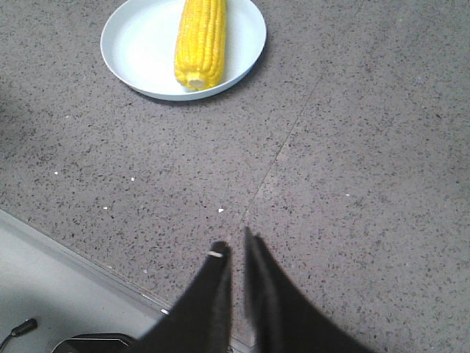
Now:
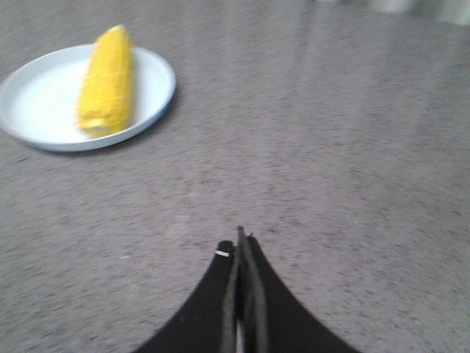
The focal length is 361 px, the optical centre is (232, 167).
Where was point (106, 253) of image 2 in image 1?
[206, 204]
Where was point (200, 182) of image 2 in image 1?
[289, 145]
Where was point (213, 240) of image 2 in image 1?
[299, 205]
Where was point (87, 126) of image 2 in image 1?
[185, 79]
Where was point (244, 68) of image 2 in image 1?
[341, 16]
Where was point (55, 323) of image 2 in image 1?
[167, 259]
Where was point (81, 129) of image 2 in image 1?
[180, 81]
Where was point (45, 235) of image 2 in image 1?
[153, 181]
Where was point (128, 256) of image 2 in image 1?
[224, 209]
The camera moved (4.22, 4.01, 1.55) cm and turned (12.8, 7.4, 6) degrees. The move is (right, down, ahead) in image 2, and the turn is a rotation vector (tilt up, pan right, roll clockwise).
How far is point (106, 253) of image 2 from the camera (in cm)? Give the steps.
Match in image 1: (206, 204)
Lens distortion: small
Without the rotation = (206, 204) rotated by (-12.8, -7.4, -6) degrees = (164, 296)
Disparity in x = 164 - 106 = 58 px
Pixels from centre = 164 - 232 = -68 px
Depth = (focal length × move right - pixels from centre × move ahead) / disparity = (361 × 4.22 - (-68) × 1.55) / 58 = (1523.42 - (-105.4)) / 58 = 1628.82 / 58 = 28.1 cm
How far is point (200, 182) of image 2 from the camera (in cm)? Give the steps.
Match in image 1: (289, 145)
Lens distortion: small
Without the rotation = (289, 145) rotated by (-12.8, -7.4, -6) degrees = (244, 223)
Disparity in x = 244 - 200 = 44 px
Pixels from centre = 244 - 232 = 12 px
Depth = (focal length × move right - pixels from centre × move ahead) / disparity = (361 × 4.22 - 12 × 1.55) / 44 = (1523.42 - 18.6) / 44 = 1504.82 / 44 = 34.2 cm
